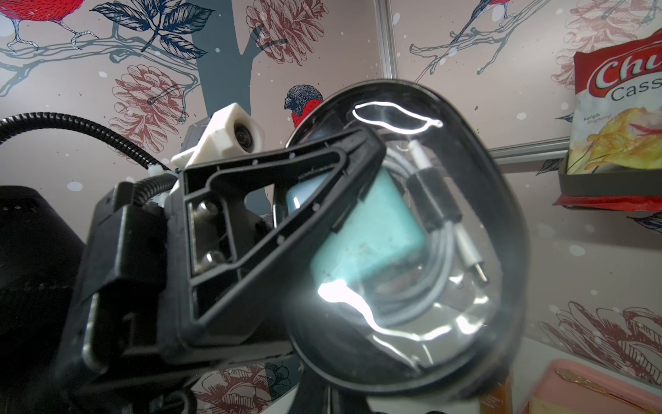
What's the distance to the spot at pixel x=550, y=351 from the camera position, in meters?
0.505 m
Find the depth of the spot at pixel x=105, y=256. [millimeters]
69 mm
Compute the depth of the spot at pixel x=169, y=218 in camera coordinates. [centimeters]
8.9 cm
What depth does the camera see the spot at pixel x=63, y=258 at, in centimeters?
11.4 cm
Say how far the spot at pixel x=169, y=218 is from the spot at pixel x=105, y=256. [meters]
0.023 m
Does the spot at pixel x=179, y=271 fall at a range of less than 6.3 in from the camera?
Yep
